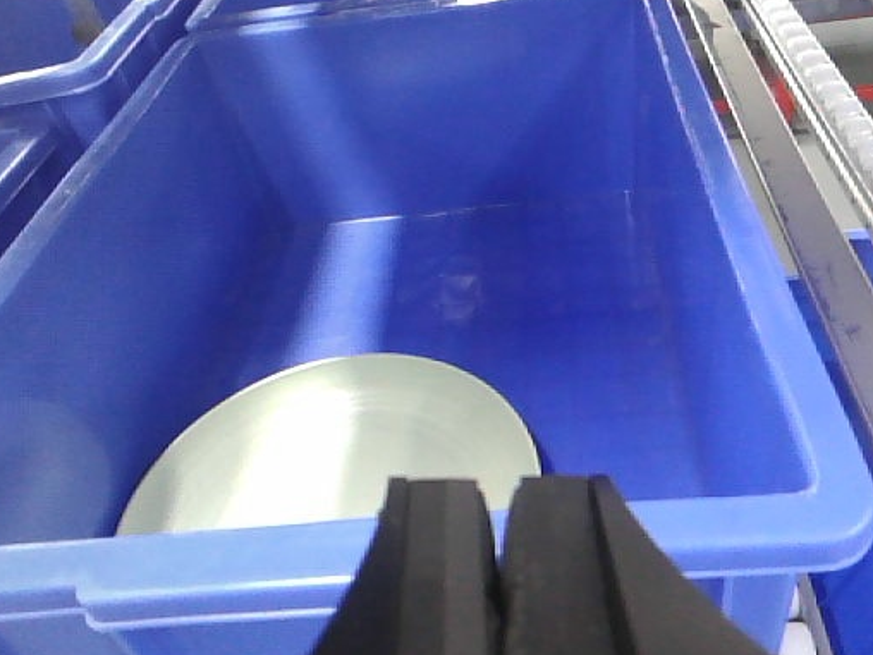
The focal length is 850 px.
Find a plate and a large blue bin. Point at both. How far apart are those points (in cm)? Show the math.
Plate: at (303, 447), depth ≈ 49.8 cm
Large blue bin: at (494, 186), depth ≈ 69.8 cm
Gap in the image plane ≈ 21.2 cm
Depth gap = 69.8 - 49.8 = 20.0 cm
Distance = √(gap in the image plane² + depth gap²) = √(21.2² + 20.0²) = 29.1 cm
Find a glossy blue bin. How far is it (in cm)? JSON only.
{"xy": [16, 57], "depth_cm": 85.6}
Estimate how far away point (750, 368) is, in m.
0.321
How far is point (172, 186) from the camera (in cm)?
55.8
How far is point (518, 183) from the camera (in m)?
0.695
